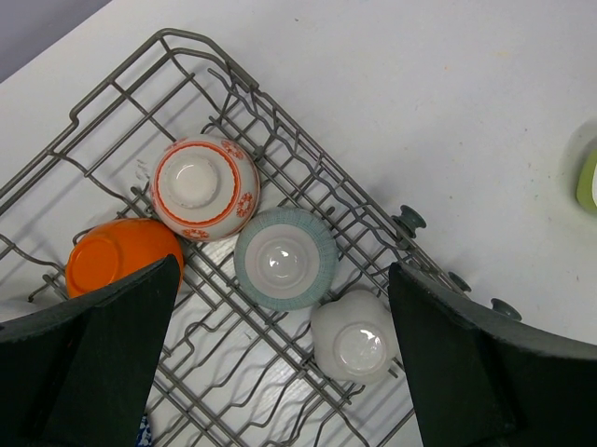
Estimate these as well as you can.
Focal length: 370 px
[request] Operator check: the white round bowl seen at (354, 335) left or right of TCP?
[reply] right
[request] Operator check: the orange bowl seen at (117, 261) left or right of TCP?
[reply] left
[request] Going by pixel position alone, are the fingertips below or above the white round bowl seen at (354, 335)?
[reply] Above.
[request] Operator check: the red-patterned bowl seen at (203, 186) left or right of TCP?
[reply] left
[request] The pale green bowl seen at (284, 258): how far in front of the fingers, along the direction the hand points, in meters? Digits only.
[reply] 0.110
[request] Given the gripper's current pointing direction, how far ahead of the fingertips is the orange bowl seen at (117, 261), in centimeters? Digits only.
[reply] 9.6
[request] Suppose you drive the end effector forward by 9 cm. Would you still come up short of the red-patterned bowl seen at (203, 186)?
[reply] Yes.
